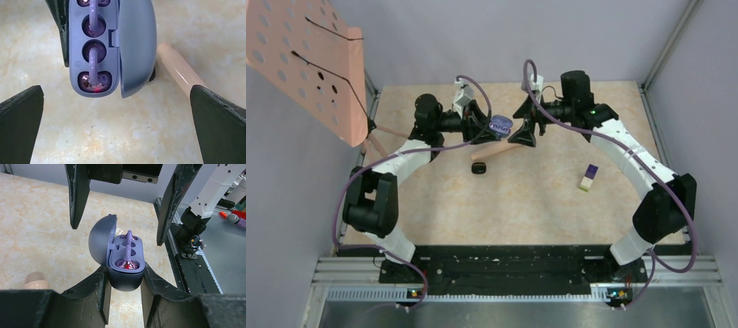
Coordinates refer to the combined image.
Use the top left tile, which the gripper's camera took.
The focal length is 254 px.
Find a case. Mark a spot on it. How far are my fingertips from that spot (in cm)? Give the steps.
Where the fingertips would meet: pixel (116, 92), depth ≈ 14.9 cm
Case: pixel (135, 32), depth ≈ 12.4 cm
Forward = object depth − fingertip depth = 12.4 − 14.9 = -2.5 cm
Right of the fingertips ≈ 1.0 cm
Down from the fingertips ≈ -3.3 cm
Distance = √(forward² + right² + down²) = √((-2.5)² + 1.0² + (-3.3)²) = 4.3 cm
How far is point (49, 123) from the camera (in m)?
0.415
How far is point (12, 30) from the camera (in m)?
0.497
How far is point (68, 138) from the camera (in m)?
0.402
